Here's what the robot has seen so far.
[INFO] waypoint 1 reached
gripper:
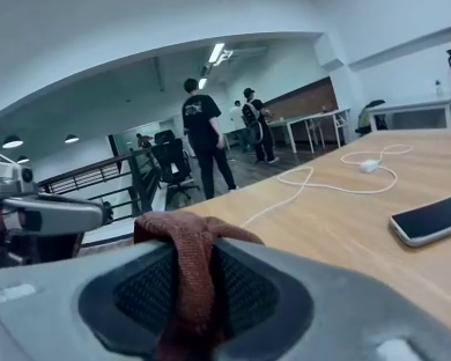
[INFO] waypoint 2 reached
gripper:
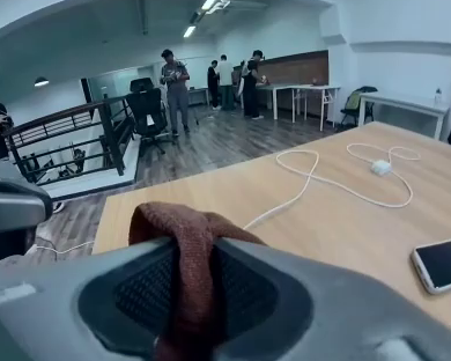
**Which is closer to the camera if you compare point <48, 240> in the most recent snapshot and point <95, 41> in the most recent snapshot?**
point <48, 240> in the most recent snapshot

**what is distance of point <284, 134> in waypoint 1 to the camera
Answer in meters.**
4.63

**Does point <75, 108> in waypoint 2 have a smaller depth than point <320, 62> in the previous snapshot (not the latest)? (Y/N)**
Y

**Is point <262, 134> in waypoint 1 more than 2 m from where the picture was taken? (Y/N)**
Y

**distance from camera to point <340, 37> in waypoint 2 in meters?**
2.01

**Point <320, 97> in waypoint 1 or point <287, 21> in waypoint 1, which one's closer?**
point <287, 21> in waypoint 1

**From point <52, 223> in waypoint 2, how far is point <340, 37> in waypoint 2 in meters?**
4.58

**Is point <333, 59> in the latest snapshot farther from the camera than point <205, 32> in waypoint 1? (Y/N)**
Y

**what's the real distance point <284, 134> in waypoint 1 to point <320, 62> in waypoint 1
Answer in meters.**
2.22

